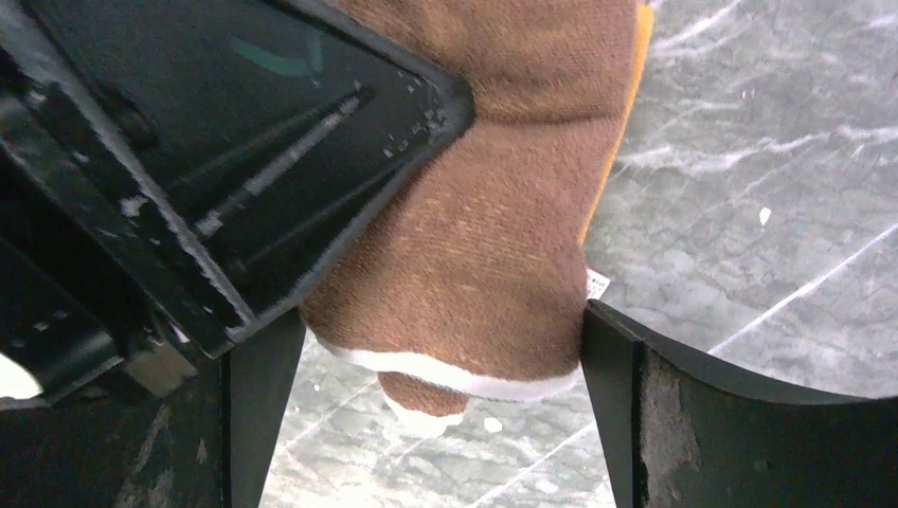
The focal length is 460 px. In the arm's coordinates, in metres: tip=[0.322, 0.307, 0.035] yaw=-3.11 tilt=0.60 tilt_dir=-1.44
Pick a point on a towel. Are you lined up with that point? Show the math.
Towel: at (498, 232)
Spot straight below the gripper: (439, 309)
Offset right in the picture ~ 0.018 m
Offset up in the picture ~ 0.031 m
Picture right, in the arm's axes = (cos(yaw), sin(yaw)) = (cos(-3.11), sin(-3.11)) = (-1.000, -0.032)
Picture up, in the arm's axes = (-sin(yaw), cos(yaw)) = (0.032, -1.000)
Move = offset right * picture right + offset up * picture up = 0.018 * (-1.000, -0.032) + 0.031 * (0.032, -1.000) = (-0.017, -0.032) m
Goal = tip + move = (0.322, 0.307) + (-0.017, -0.032) = (0.305, 0.275) m
Distance to move = sqrt((-0.017)**2 + (-0.032)**2) = 0.036 m
Lined up (within 0.02 m)? 0.036 >= 0.02, so no
